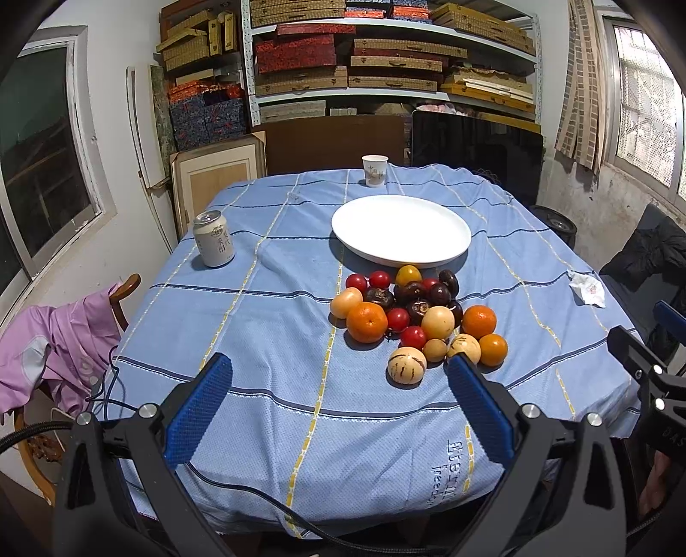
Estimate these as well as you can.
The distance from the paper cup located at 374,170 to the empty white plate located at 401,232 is 0.280 m.
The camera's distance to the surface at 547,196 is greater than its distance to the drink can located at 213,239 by 0.996 m.
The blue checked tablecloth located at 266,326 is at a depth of 0.334 m.
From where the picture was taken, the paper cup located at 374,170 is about 0.678 m away.
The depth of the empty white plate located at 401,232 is 0.495 m.
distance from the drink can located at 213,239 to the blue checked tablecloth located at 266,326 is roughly 0.195 m
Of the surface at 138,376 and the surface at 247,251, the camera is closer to the surface at 138,376.
